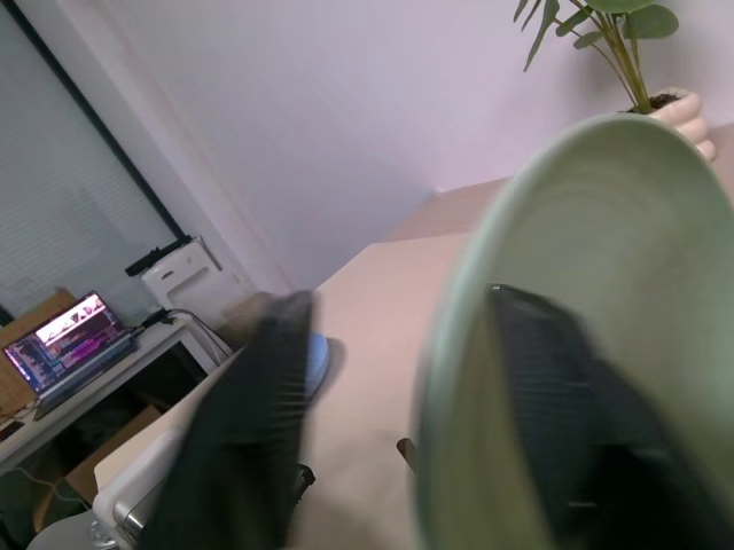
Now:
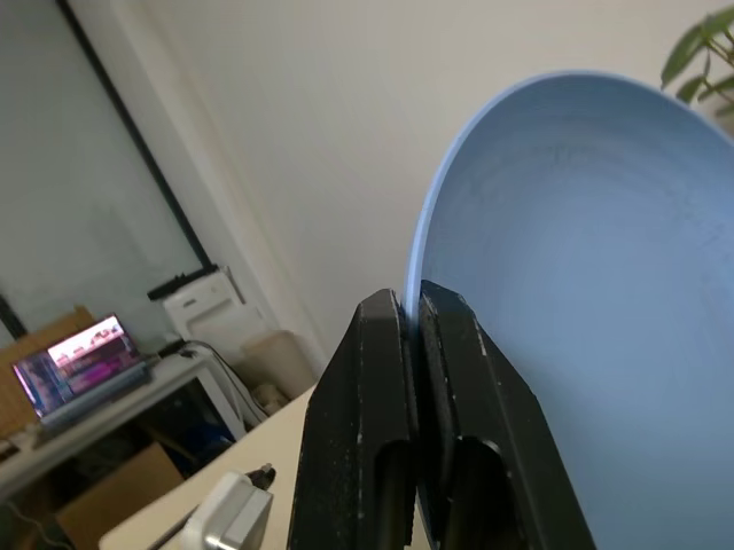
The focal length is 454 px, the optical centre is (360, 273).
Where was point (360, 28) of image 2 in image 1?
out of view
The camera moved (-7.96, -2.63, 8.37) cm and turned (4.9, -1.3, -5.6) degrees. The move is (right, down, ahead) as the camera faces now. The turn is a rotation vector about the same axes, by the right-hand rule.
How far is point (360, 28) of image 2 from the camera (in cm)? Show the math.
Same point in image 1: out of view, so can't triangulate
Depth ~ 85.8 cm
